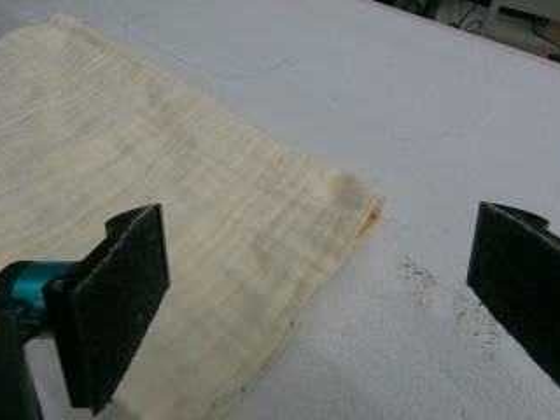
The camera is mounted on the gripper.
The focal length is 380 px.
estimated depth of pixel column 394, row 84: 28.7 cm.
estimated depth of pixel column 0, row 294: 6.9 cm.
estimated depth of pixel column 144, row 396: 12.7 cm.
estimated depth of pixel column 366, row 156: 22.6 cm.
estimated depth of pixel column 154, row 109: 23.7 cm.
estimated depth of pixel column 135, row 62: 26.1 cm.
